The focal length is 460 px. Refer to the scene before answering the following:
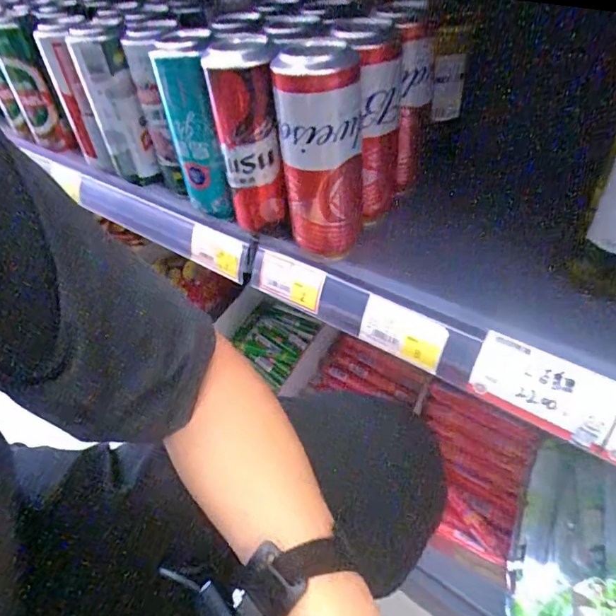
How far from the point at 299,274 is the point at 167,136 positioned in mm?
190

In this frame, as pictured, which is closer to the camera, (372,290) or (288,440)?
(288,440)

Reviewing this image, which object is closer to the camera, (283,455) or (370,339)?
(283,455)

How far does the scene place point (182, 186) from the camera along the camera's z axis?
48.9 cm

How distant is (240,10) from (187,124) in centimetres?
10.1

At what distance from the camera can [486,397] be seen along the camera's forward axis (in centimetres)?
33.8

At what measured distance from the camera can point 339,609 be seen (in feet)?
0.810

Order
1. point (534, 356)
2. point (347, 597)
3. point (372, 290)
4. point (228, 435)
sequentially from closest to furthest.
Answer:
1. point (347, 597)
2. point (534, 356)
3. point (228, 435)
4. point (372, 290)

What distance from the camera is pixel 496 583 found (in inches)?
21.21

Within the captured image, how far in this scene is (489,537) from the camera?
567 millimetres

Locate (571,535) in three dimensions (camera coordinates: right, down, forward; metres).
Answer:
(0.282, 0.244, 0.491)

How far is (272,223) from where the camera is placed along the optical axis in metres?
0.416

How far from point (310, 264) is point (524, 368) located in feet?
0.633

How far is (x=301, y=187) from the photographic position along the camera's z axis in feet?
1.198

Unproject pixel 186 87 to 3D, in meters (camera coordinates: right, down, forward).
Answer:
(-0.102, -0.184, 0.383)

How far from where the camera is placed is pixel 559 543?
497 millimetres

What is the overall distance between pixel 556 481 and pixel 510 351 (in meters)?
0.331

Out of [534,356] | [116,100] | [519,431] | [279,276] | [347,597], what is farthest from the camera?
[519,431]

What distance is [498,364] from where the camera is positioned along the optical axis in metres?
0.327

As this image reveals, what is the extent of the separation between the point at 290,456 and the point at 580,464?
0.403m

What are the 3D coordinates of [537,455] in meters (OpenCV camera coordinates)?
(0.296, 0.190, 0.591)

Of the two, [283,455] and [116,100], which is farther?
[116,100]

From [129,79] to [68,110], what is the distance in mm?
124
